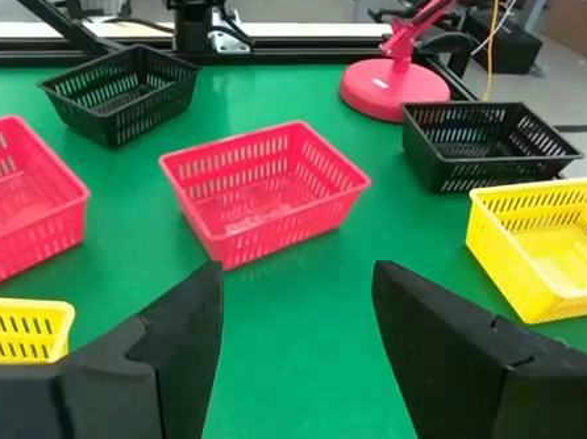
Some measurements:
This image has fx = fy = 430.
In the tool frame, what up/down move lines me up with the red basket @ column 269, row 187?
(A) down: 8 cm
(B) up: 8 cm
(A)
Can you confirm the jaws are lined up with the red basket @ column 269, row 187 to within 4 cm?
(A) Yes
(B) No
(B)
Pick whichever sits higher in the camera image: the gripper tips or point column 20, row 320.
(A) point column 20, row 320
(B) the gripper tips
(B)
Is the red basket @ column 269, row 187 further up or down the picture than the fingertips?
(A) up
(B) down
(A)
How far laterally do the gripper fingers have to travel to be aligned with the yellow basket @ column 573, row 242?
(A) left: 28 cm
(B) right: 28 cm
(B)
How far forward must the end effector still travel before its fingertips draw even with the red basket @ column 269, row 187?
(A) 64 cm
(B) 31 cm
(B)
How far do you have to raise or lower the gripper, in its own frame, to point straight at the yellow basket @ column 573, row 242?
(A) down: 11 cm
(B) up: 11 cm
(A)
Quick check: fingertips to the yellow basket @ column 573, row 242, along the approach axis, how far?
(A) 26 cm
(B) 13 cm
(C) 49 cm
(A)
